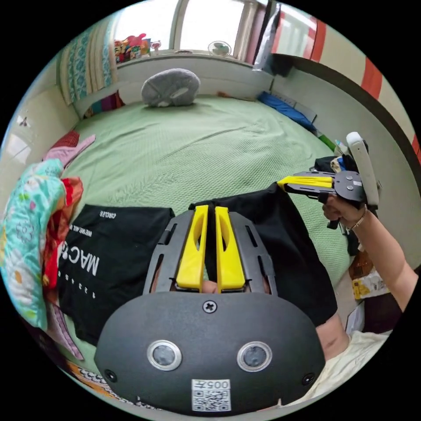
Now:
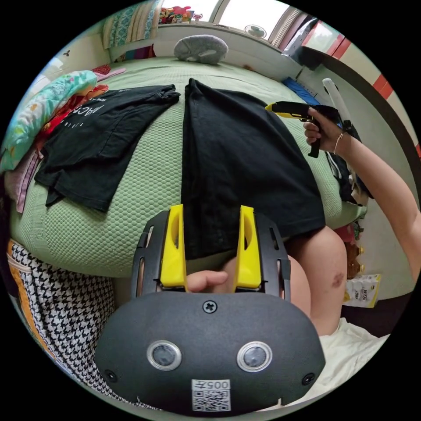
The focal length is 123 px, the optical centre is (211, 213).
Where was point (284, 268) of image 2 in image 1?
on the gripper
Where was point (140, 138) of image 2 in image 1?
hidden
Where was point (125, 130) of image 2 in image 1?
hidden
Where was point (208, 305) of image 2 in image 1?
on the gripper
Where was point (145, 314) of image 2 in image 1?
on the gripper
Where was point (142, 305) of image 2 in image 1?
on the gripper
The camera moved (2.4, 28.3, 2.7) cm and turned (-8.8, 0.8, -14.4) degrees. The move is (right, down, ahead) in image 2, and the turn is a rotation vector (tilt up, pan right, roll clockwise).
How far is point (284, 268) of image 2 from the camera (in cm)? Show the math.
Match in image 1: it moves with the camera, so can't triangulate
Depth by eye ≈ 6.8 cm
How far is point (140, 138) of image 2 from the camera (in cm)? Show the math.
Match in image 1: hidden, so can't triangulate
Depth by eye ≈ 17.5 cm
